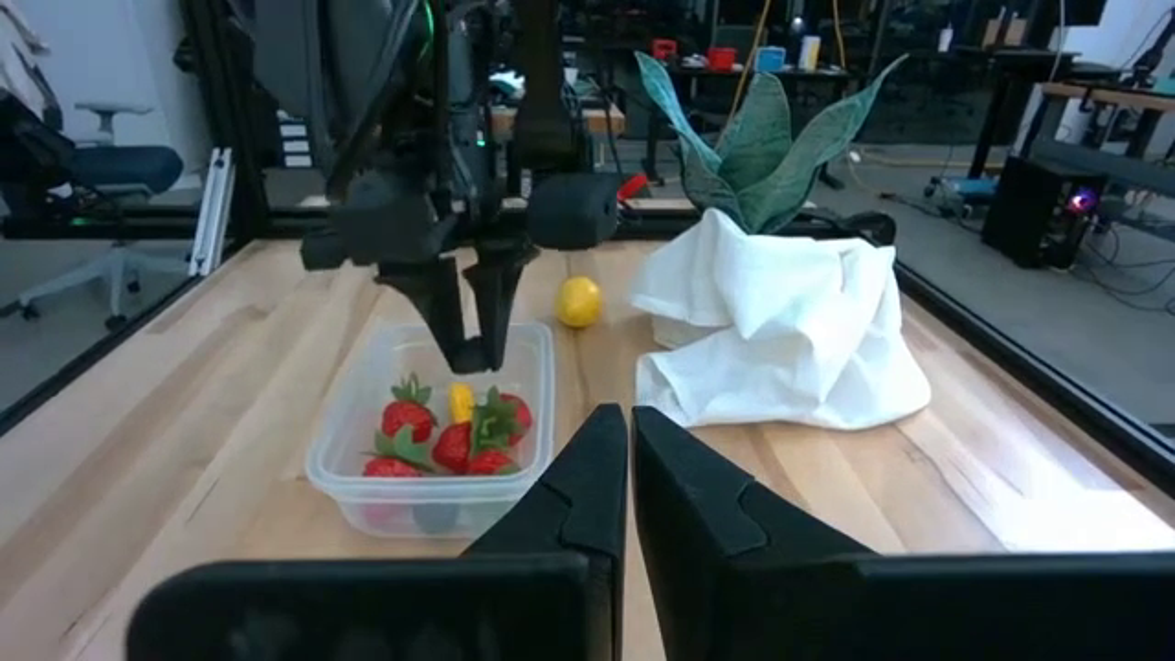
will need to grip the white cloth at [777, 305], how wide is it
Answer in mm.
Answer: Roughly 125 mm.
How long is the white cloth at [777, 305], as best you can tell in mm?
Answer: Roughly 178 mm at its longest.
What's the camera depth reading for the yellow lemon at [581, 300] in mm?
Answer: It's roughly 510 mm from the lens.
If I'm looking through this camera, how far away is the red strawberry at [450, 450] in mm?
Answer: 326 mm.
